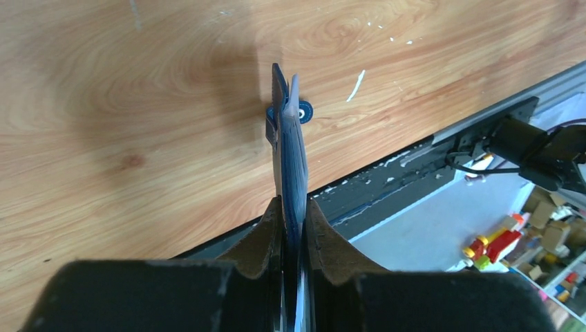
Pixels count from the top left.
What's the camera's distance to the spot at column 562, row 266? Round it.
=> 148 inches
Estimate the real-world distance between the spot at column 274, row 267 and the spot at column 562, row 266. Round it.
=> 202 inches
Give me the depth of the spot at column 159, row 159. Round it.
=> 9 inches
